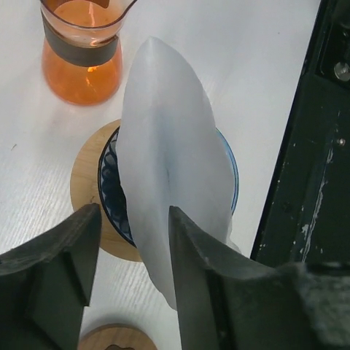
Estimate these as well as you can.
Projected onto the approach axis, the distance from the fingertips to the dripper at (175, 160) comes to 1.7 cm.
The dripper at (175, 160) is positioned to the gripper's right.
